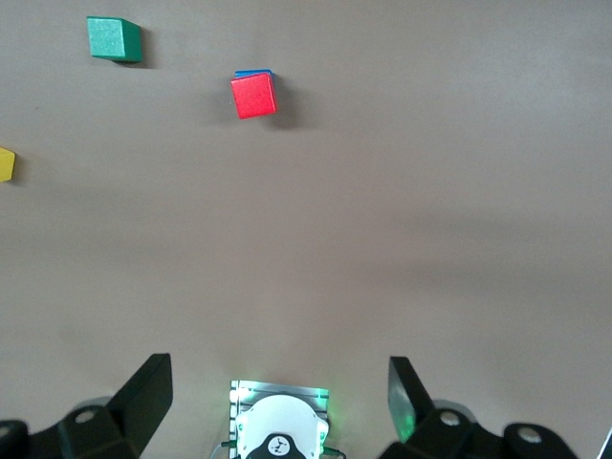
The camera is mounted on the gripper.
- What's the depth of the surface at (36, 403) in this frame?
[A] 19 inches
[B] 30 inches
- B
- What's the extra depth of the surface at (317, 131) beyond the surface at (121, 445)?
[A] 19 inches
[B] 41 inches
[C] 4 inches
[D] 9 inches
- A
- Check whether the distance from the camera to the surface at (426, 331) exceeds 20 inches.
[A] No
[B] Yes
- B
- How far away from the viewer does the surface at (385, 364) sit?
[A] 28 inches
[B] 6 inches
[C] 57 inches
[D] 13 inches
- A
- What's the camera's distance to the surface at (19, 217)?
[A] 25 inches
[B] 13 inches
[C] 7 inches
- A
